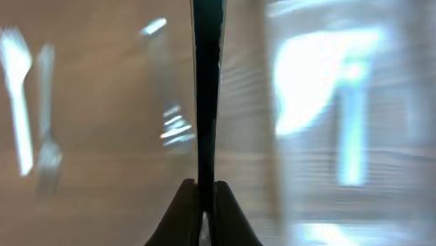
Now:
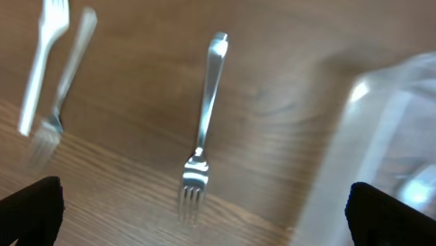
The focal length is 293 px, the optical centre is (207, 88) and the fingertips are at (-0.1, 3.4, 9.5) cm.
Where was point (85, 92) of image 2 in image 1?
[65, 112]
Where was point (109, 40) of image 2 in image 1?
[68, 62]
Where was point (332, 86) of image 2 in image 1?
[253, 20]
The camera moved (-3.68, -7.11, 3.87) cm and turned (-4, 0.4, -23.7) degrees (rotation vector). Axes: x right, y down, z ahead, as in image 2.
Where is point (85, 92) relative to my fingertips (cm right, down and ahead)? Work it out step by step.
In image 1: (65, 112)
Lens distortion: small
With the camera's turn undone = (65, 112) rotated by (4, -0.4, 23.7) degrees = (69, 32)
Disparity in y = 32 - 92 = -60 px
Pixels from centre = 32 - 88 = -56 px
Depth = (focal length * move down - pixels from centre * move ahead) / disparity = (293 * (-7.11) - (-56) * 3.87) / (-60) = (-2083.23 - (-216.72)) / (-60) = -1866.51 / (-60) = 31.1 cm
Right of the camera = (x - centre x) * depth / focal length = (85 - 207) * 31.1 / 293 = -12.9 cm
Down from the camera = (y - centre y) * depth / focal length = (92 - 88) * 31.1 / 293 = 0.4 cm
From the fingertips = (right, down, depth) - fingertips = (-12.9, 0.4, 31.1) - (-0.1, 3.4, 9.5) = (-12.8, -3.0, 21.6) cm
Between the fingers? no
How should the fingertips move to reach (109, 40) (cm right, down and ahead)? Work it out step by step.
In image 1: (68, 62)
Lens distortion: small
With the camera's turn undone = (68, 62) rotated by (4, -0.4, 23.7) degrees = (90, -14)
Disparity in y = -14 - 40 = -54 px
Pixels from centre = -14 - 88 = -102 px
Depth = (focal length * move down - pixels from centre * move ahead) / disparity = (293 * (-7.11) - (-102) * 3.87) / (-54) = (-2083.23 - (-394.74)) / (-54) = -1688.49 / (-54) = 31.3 cm
Right of the camera = (x - centre x) * depth / focal length = (109 - 207) * 31.3 / 293 = -10.5 cm
Down from the camera = (y - centre y) * depth / focal length = (40 - 88) * 31.3 / 293 = -5.1 cm
From the fingertips = (right, down, depth) - fingertips = (-10.5, -5.1, 31.3) - (-0.1, 3.4, 9.5) = (-10.4, -8.5, 21.8) cm
Between the fingers? no
